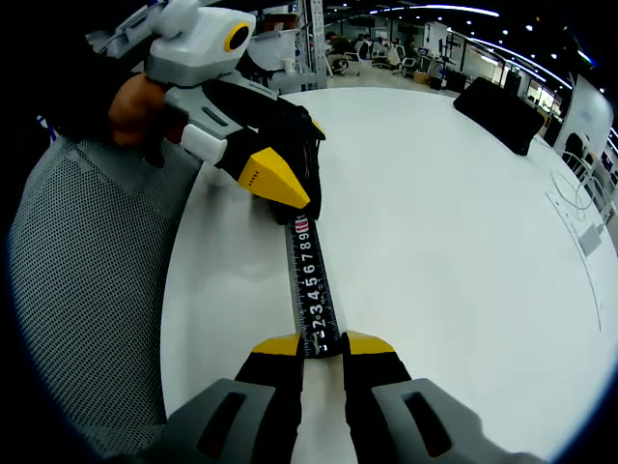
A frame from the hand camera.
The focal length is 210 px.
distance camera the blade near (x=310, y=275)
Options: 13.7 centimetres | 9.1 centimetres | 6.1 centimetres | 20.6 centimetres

13.7 centimetres

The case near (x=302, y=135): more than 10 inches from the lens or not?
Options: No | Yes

No

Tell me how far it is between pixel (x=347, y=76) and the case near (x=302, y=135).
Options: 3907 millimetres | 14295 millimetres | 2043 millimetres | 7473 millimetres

3907 millimetres

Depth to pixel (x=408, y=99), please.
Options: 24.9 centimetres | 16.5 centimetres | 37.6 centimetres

37.6 centimetres

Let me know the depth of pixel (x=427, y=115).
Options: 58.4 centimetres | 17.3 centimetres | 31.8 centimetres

31.8 centimetres

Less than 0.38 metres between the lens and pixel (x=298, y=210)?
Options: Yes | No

Yes

